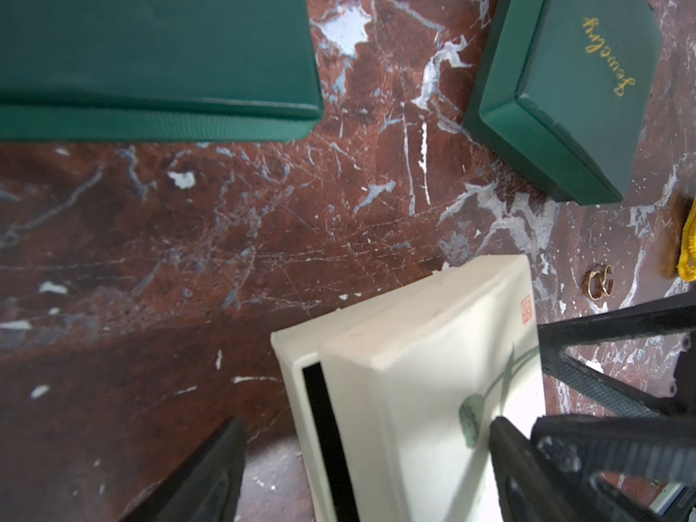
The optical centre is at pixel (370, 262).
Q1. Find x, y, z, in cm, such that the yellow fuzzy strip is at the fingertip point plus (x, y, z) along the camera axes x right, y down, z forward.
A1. (27.4, -4.8, 16.0)

